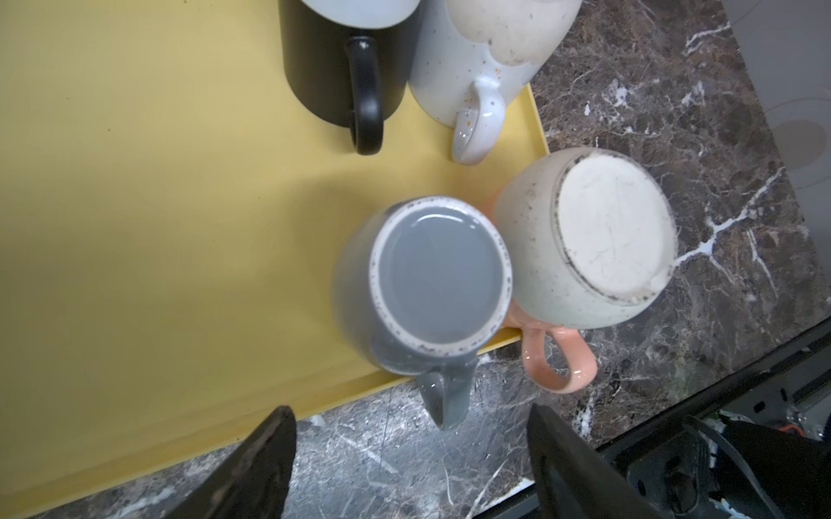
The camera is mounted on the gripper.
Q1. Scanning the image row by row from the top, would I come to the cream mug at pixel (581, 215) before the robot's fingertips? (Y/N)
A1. Y.

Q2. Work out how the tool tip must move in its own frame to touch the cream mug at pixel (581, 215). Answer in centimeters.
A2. The gripper should go 7.7cm right, 4.7cm up and 6.2cm forward.

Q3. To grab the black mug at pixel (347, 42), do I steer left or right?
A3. Pretty sure it's left.

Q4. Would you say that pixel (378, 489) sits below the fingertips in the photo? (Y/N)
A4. Y.

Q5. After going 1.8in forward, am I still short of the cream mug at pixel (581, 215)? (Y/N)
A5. Y

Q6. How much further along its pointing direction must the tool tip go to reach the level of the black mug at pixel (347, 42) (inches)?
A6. About 4.6in.

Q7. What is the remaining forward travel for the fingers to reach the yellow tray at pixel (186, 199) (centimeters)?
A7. About 11.4cm along the axis.

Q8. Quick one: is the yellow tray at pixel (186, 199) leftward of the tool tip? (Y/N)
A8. Y

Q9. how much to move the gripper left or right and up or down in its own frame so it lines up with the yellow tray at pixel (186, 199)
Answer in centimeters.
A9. Move the gripper 13.5cm left and 4.0cm up.

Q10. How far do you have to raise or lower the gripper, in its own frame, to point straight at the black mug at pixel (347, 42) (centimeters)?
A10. It's 11.4cm up.

